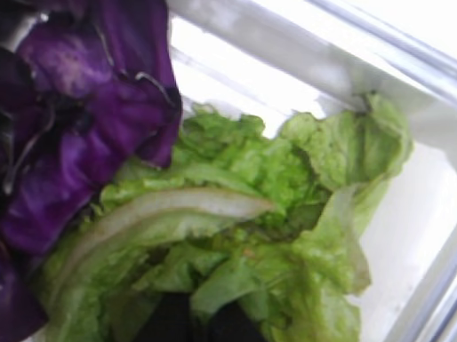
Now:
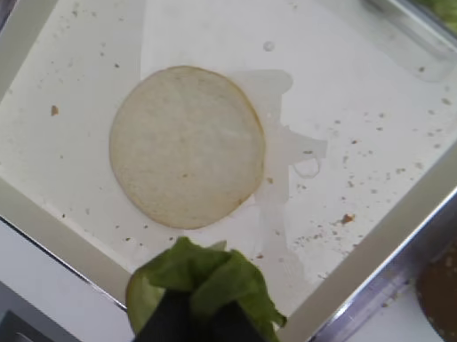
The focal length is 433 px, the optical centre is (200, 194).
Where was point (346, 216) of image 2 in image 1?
out of view
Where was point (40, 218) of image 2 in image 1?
out of view
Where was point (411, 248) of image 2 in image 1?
out of view
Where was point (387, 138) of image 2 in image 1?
out of view
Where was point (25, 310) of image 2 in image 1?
out of view
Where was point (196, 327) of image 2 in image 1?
on the gripper
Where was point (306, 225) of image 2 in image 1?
out of view
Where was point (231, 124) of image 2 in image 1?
out of view
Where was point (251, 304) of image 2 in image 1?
on the gripper
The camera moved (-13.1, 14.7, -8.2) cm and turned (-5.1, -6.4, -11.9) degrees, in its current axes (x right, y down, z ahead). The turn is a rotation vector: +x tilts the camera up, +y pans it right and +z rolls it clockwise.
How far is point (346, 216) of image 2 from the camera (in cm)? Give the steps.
In image 1: out of view, so can't triangulate
Estimated depth ≈ 26.9 cm
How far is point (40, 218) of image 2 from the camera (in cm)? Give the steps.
In image 1: out of view, so can't triangulate
Estimated depth ≈ 28.9 cm
